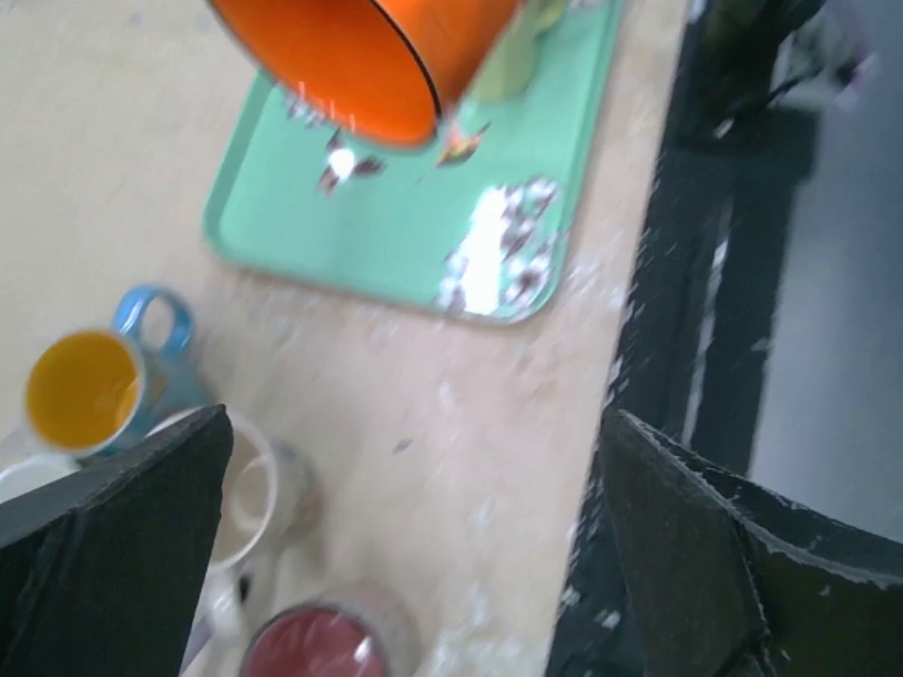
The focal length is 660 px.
Determine whether the gripper is lined up with the orange mug at (396,16) to a tolerance of 24 millimeters. no
How far away is the blue mug at (111,384) from the hand's fingertips? (in millimetres) about 400 millimeters
